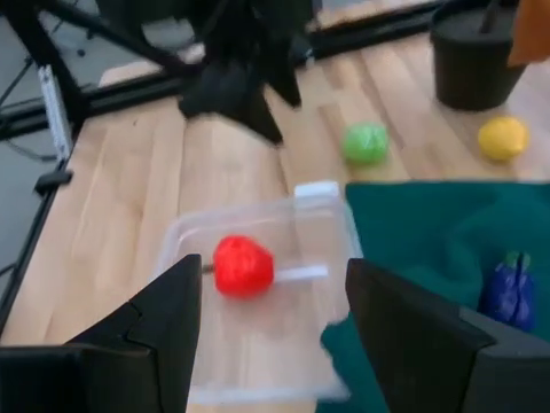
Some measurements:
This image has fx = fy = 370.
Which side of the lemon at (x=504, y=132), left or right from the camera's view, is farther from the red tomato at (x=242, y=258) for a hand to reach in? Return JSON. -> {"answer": "right"}
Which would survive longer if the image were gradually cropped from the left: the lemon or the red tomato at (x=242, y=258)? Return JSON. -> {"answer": "the lemon"}
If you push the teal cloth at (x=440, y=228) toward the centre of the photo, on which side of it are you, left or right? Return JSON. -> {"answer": "right"}
